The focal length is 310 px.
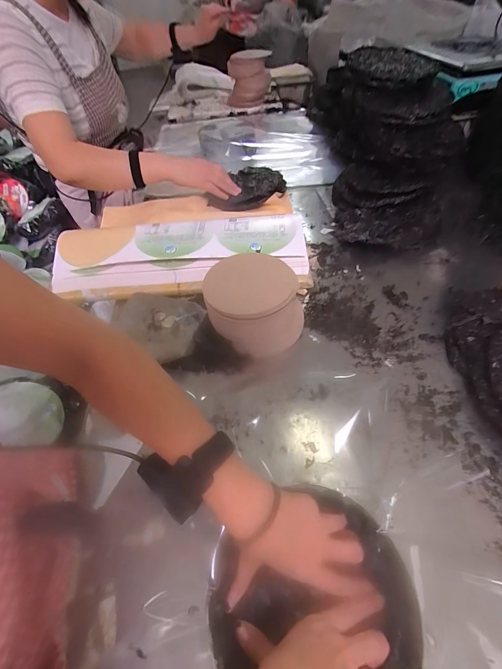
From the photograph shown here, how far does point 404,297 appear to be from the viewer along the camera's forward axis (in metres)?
0.555

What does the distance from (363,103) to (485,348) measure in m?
0.560

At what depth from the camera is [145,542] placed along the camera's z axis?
0.348 m

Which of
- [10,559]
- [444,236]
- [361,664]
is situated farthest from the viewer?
[444,236]

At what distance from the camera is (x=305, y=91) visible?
119.9 centimetres

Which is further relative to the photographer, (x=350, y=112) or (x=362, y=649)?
(x=350, y=112)

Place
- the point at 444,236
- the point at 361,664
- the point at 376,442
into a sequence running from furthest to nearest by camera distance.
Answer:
1. the point at 444,236
2. the point at 376,442
3. the point at 361,664

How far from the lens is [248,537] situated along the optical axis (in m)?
0.268

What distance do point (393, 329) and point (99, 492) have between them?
1.597ft

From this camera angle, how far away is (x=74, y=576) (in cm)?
31.3

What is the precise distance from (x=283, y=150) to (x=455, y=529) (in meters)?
0.937

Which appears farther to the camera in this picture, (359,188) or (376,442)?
(359,188)

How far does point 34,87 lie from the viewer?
0.654 m

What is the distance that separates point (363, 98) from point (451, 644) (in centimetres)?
87.0

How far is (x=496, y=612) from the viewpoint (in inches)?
11.46

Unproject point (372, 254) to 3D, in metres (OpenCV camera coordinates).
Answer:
(0.246, -0.162, 0.630)

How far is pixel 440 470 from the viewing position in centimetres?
37.6

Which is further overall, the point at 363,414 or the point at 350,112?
the point at 350,112

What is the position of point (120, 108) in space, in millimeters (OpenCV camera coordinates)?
(-370, -640, 882)

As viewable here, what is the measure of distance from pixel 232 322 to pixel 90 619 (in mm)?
361

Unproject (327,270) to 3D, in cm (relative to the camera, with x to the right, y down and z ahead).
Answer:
(15.2, -12.8, 61.9)

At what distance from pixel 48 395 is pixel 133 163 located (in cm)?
53.5

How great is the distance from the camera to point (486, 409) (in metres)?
0.398
